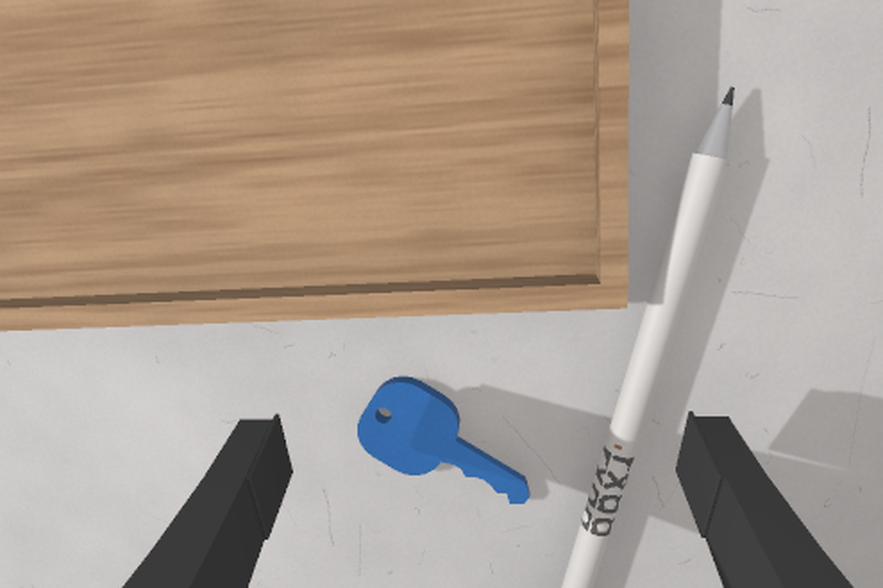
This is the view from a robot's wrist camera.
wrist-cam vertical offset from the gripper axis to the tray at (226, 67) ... up: 67 mm
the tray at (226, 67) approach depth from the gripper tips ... 40 mm
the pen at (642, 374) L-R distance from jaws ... right: 35 mm
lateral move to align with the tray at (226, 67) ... left: 54 mm
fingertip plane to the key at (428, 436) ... 15 mm
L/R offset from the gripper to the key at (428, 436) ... left: 13 mm
